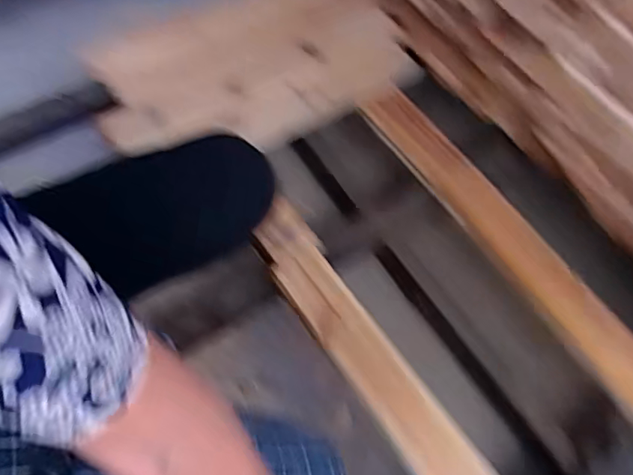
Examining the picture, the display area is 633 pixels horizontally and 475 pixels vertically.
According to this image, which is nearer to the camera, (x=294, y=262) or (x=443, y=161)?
(x=294, y=262)

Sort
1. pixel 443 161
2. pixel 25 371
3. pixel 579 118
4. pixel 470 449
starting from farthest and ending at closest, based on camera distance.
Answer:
pixel 443 161 → pixel 579 118 → pixel 470 449 → pixel 25 371

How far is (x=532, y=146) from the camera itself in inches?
34.57

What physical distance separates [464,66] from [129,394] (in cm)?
81.8

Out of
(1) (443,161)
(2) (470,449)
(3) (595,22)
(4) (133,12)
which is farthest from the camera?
(4) (133,12)

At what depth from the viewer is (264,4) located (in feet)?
3.240

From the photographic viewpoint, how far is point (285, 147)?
93.5cm

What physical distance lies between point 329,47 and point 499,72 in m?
0.276

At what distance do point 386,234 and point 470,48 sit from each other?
0.326 meters

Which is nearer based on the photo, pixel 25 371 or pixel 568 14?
pixel 25 371

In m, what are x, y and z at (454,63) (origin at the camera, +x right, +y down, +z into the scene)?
(0.229, -0.286, 0.930)

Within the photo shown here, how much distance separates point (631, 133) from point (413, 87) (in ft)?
1.233

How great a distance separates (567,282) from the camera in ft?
2.495

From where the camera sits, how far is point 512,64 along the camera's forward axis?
2.784 ft

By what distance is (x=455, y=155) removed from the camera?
2.857 feet

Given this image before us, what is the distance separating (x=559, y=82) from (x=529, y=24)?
0.303 ft

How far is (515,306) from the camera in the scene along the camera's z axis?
0.844m

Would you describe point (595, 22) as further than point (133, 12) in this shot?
No

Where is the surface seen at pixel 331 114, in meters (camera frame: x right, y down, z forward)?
(0.025, -0.198, 0.909)

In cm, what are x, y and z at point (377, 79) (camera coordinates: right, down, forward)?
(10.0, -25.7, 91.8)

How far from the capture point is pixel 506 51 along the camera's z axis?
0.849 metres

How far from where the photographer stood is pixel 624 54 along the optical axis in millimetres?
700

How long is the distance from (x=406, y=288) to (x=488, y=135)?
11.78 inches
